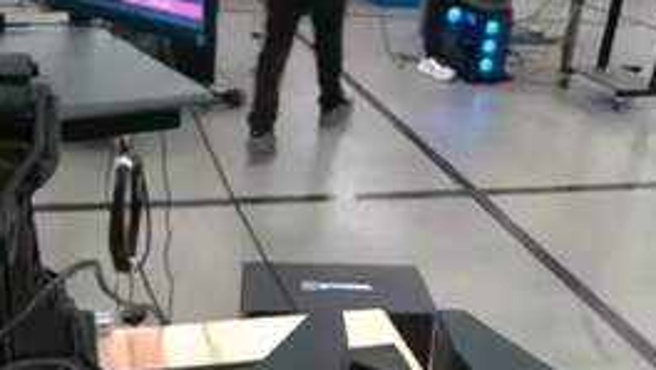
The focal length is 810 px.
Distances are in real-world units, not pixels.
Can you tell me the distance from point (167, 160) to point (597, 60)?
3.303 meters

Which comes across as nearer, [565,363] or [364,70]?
[565,363]

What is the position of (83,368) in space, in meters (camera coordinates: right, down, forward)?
(-0.228, 0.171, 0.742)

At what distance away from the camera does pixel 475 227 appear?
10.902ft

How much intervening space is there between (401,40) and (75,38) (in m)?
4.730

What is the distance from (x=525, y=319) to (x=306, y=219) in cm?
95.7

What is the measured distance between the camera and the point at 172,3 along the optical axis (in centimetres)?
106.4

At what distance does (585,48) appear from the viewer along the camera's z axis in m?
5.753

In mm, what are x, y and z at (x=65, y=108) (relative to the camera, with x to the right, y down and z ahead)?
(-375, -110, 1149)

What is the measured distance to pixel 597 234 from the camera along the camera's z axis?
336.9 cm

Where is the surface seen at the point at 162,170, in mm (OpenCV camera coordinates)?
(-717, -63, 3491)

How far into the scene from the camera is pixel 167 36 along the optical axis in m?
1.086

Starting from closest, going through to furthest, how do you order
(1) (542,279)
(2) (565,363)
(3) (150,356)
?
1. (3) (150,356)
2. (2) (565,363)
3. (1) (542,279)

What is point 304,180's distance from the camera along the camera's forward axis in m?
3.546

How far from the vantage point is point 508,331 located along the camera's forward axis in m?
2.644

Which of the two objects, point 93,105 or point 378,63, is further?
point 378,63

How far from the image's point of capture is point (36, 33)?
148.8 cm

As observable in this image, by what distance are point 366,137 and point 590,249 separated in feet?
4.357

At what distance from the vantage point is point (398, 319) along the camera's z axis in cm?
220.5

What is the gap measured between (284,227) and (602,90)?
307.6 centimetres

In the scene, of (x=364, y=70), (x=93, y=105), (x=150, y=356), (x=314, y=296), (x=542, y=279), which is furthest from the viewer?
(x=364, y=70)

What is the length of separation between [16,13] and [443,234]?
6.691ft

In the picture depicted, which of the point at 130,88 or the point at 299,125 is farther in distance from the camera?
the point at 299,125
